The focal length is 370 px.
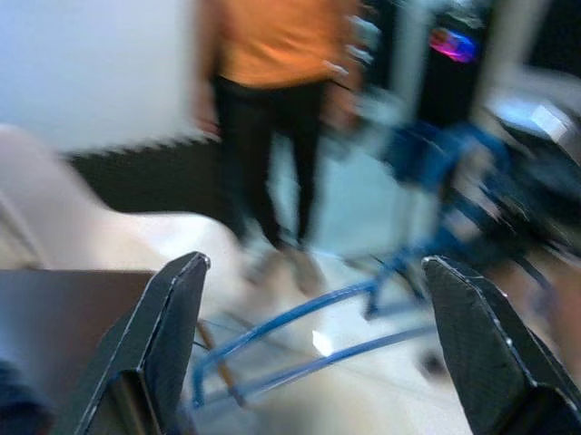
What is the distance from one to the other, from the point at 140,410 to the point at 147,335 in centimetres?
1.4

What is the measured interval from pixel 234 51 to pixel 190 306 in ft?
3.324

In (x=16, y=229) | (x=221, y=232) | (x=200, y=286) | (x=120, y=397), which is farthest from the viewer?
(x=221, y=232)

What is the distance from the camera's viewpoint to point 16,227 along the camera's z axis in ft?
2.246

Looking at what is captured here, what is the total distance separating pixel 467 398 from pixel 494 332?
2.1 cm

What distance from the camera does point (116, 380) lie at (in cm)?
6.6

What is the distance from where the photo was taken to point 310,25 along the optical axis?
0.956 m

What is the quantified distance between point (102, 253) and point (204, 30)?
619mm

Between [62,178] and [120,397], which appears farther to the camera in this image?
[62,178]

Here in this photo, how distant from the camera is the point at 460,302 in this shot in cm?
9.1

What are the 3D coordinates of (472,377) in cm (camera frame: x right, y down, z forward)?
(4.1, 3.7, 8.4)

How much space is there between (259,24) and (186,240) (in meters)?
0.577

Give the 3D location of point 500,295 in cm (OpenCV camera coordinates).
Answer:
(4.7, 1.8, 8.3)

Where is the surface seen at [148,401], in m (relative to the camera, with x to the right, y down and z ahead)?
(-0.028, 0.036, 0.071)

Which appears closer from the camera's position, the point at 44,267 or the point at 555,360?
the point at 555,360

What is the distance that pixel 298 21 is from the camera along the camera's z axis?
942 mm

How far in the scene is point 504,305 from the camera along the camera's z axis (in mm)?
81

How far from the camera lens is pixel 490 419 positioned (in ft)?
0.251

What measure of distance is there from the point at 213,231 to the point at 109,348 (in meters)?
0.914

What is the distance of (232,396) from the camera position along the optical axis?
981 mm

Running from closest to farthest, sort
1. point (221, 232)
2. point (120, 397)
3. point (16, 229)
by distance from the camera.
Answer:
point (120, 397) < point (16, 229) < point (221, 232)

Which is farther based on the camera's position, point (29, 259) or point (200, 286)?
point (29, 259)

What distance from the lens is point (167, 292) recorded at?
8.4 cm
